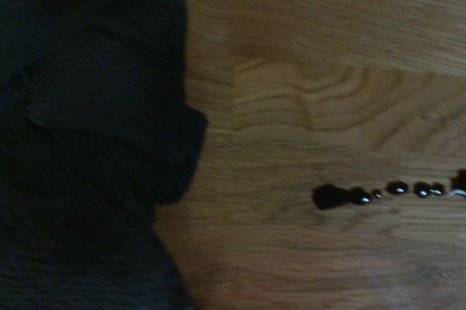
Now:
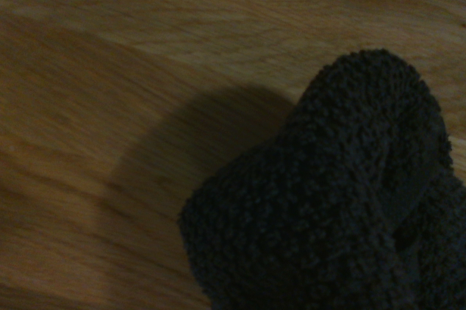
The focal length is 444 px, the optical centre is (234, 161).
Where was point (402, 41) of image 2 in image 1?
out of view
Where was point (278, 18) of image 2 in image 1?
out of view
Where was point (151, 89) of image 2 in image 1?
out of view
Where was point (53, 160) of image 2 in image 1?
out of view
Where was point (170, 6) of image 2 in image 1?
out of view
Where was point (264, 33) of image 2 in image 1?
out of view
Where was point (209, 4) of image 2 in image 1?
out of view
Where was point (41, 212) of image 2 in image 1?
out of view
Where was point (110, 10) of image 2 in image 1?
out of view
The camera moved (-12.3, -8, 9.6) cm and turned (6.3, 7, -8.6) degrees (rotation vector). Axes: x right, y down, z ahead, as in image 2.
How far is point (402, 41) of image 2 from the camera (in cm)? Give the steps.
Match in image 1: out of view, so can't triangulate
Depth by eye: about 21.4 cm
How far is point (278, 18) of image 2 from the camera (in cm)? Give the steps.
Match in image 1: out of view, so can't triangulate
Depth by eye: about 20.7 cm
